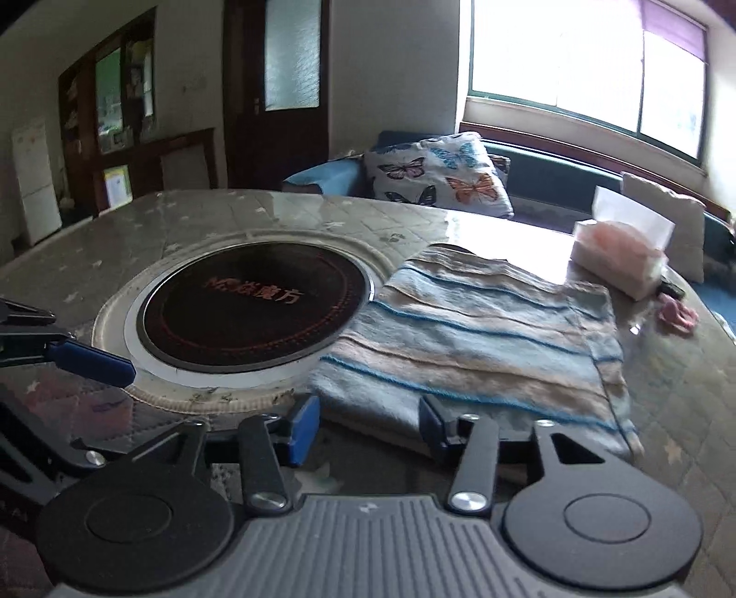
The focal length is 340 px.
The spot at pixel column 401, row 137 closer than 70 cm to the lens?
no

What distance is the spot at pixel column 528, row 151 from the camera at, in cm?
155.9 cm

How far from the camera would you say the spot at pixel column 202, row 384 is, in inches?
8.6 in

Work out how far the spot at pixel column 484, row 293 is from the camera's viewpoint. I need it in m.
0.278 m

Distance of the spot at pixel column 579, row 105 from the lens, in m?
1.824 m

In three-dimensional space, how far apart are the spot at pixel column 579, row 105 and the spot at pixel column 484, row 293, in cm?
267.5 cm

